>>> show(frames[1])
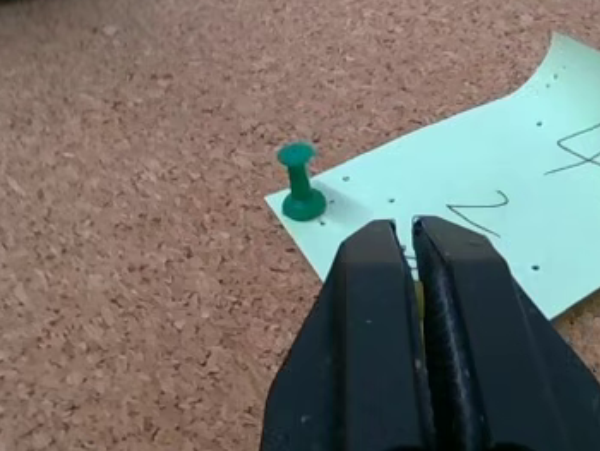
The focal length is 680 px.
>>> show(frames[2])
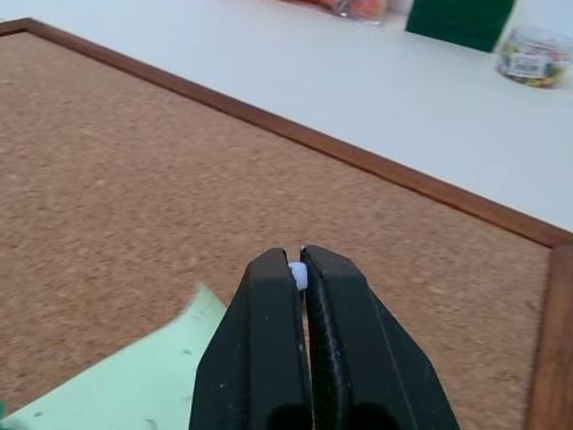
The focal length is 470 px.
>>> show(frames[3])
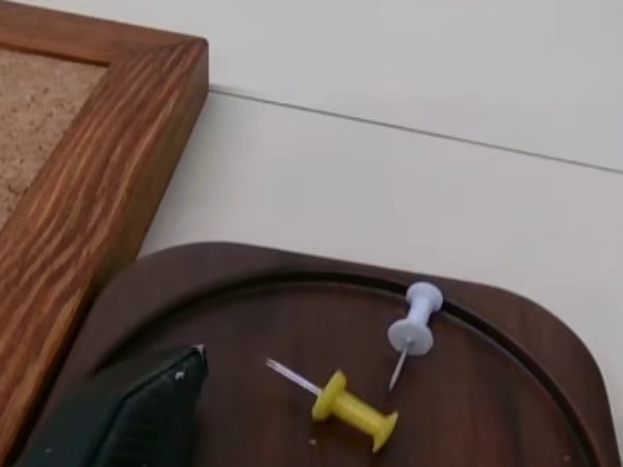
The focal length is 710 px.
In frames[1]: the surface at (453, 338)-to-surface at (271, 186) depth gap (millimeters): 58
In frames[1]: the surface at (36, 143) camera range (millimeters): 147
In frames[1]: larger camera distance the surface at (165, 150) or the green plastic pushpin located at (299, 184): surface at (165, 150)
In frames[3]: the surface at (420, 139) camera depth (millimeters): 204
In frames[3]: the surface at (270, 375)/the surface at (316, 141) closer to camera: surface at (270, 375)
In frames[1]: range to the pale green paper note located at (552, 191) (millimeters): 118
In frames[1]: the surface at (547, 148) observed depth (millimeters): 125
